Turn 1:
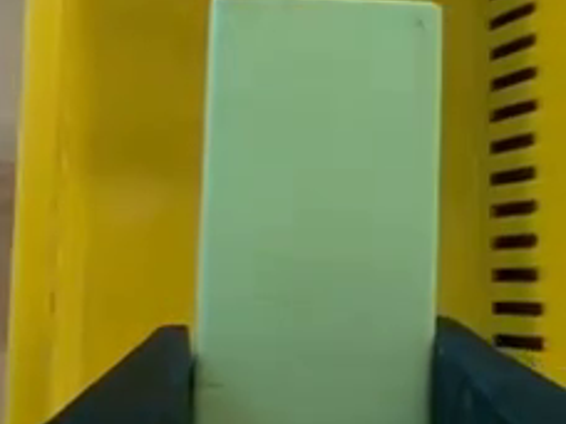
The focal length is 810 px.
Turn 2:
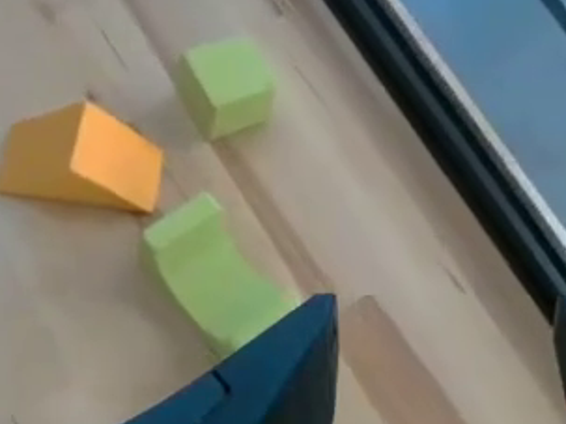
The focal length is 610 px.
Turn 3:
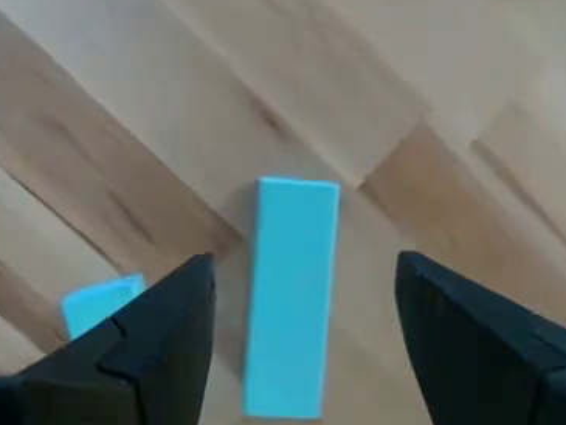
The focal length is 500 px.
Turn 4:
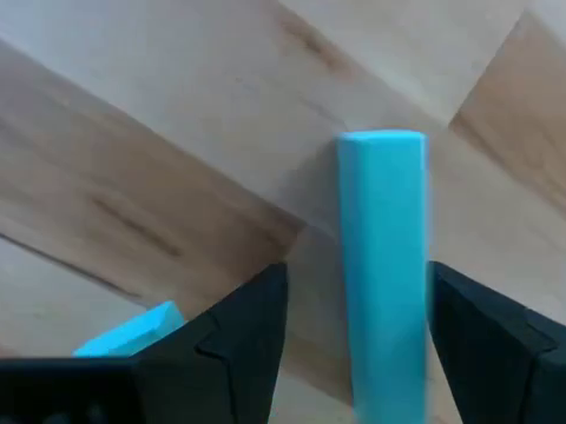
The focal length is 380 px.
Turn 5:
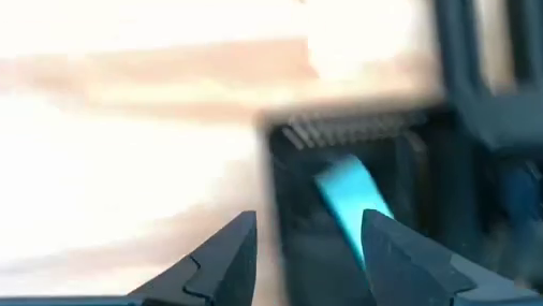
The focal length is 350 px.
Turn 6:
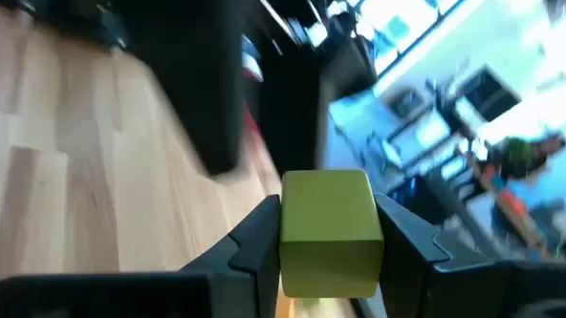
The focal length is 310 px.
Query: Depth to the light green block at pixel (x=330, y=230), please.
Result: 3.3 inches.
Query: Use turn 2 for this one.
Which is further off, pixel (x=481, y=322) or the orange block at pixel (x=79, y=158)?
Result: Pixel (x=481, y=322) is the more distant one.
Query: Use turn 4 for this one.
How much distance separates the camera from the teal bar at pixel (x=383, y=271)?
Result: Looks like 3.6 inches.
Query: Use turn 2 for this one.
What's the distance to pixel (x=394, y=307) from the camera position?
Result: 10.6 inches, roughly.
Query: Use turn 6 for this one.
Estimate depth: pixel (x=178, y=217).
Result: Around 14.6 inches.
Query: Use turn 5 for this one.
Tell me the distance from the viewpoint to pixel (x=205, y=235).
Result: Roughly 9.1 inches from the viewpoint.
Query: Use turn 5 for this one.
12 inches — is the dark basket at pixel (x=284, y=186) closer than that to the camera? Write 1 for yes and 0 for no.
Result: 1
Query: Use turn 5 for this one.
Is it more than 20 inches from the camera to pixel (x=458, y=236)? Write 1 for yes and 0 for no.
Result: 0
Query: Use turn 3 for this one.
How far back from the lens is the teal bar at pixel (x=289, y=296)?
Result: 7.6 inches or so.
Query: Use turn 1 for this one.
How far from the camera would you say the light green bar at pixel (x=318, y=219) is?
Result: Its depth is about 4.0 inches.
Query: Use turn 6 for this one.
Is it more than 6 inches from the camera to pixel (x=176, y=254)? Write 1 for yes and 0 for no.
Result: 1
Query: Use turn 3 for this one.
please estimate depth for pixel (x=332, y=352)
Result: 8.4 inches, roughly.
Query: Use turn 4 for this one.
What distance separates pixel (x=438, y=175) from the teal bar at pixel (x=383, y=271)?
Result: That's roughly 1.4 inches.
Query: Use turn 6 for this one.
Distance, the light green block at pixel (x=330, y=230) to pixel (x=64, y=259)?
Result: They're about 11.1 inches apart.
